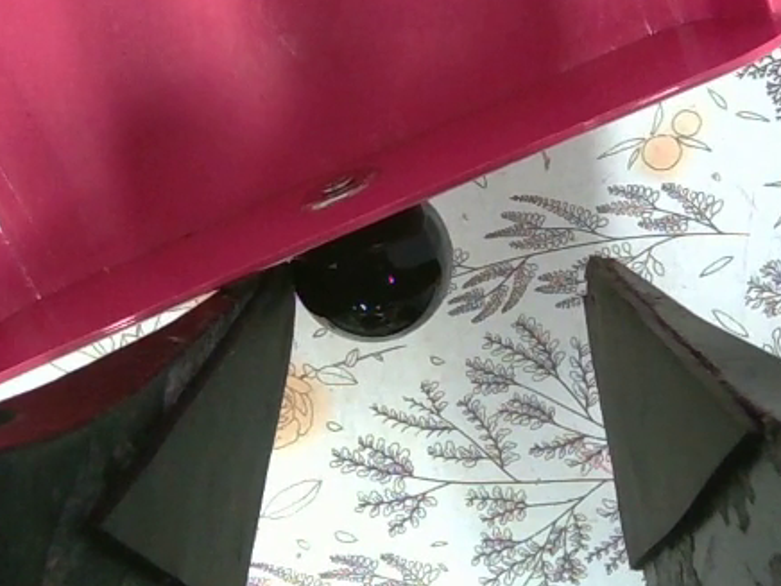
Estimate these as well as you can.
The side-to-side move that centers the gripper on the round black knob is 0.5 in left.
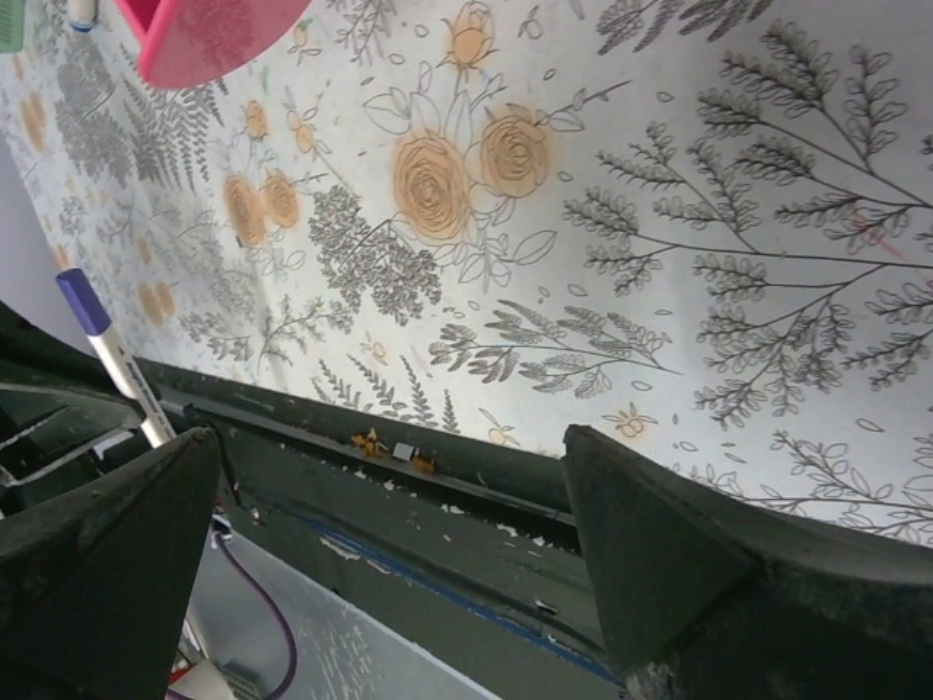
The side-to-side move that centers the gripper on the blue cap located at <72, 280> is 5.6 in left.
